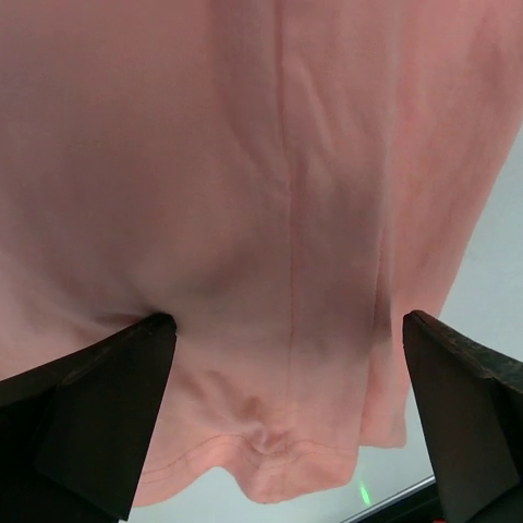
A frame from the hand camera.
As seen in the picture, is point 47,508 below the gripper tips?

yes

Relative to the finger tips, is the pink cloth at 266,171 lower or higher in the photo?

higher

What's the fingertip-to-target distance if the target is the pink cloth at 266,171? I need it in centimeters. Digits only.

5

